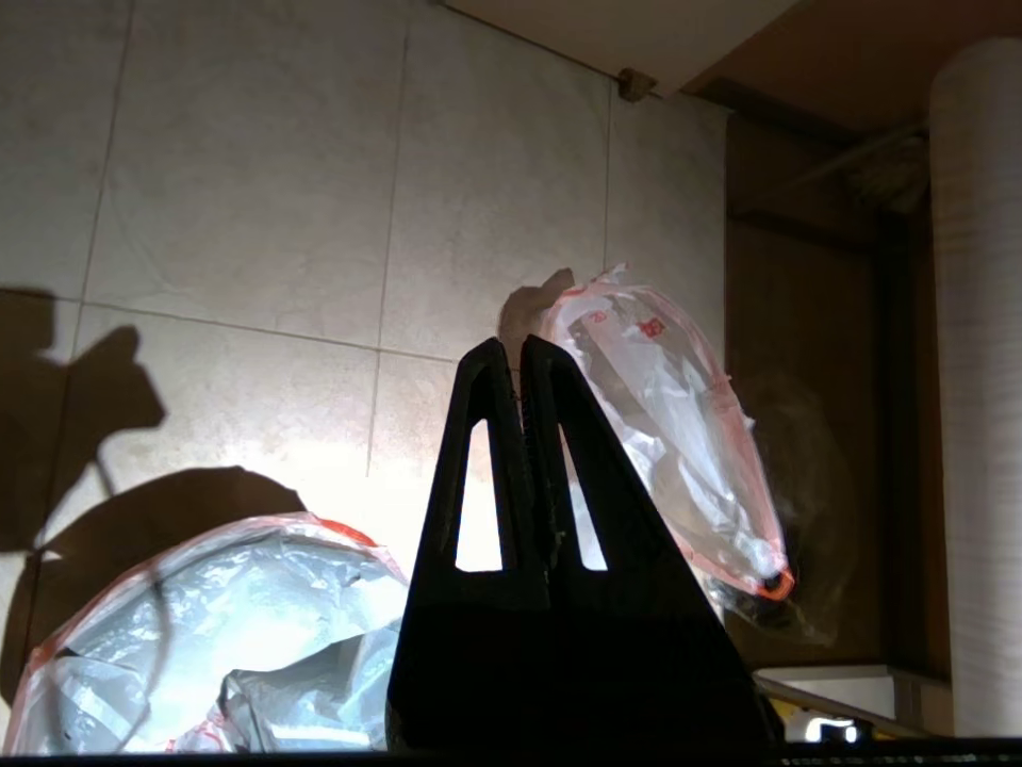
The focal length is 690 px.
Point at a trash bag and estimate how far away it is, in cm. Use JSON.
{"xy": [261, 598], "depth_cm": 46.6}
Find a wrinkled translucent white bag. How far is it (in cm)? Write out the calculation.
Location: (635, 342)
Opposite edges: (587, 284), (789, 591)
Size in the image = √((789 − 587)² + (591 − 284)²) = 367 px
Real size ≈ 36.5 cm
Distance = focal length × real size / size in the image = 690 × 36.5 / 367 = 68.6 cm
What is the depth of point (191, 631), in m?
0.449
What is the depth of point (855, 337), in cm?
113.0
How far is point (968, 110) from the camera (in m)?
0.670
